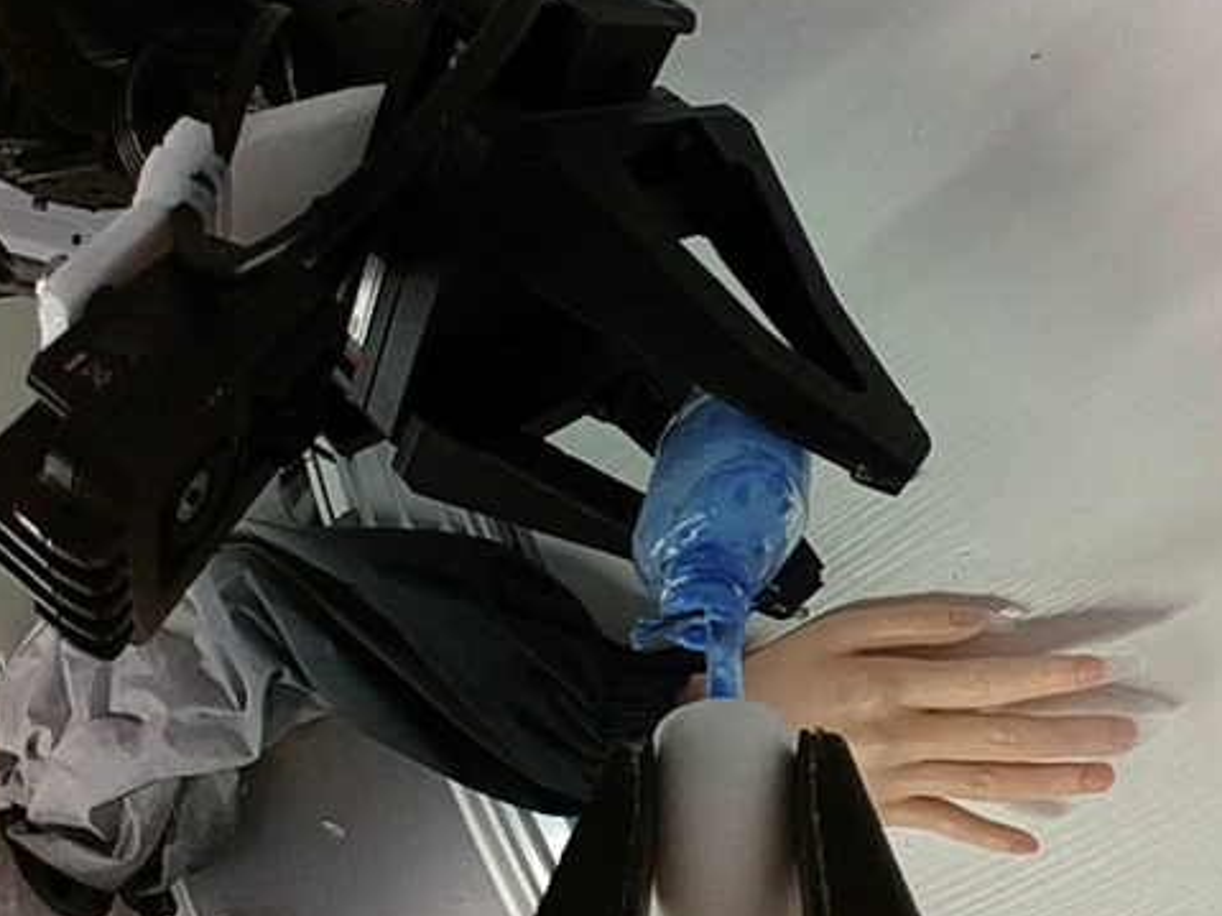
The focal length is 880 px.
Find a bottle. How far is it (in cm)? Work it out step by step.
Position in the image: (725, 511)
Endpoints: (639, 518), (778, 571)
Size in pixels = sqrt((778 - 639)^2 + (571 - 518)^2) = 149 px
Actual size: about 2.3 cm
Distance = focal length * actual size / size in pixels = 880 * 2.3 / 149 = 13.6 cm
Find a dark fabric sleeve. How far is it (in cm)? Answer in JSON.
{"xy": [442, 641], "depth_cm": 37.6}
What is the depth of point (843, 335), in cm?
15.4
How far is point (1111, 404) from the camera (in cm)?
31.7
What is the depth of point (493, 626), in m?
0.36
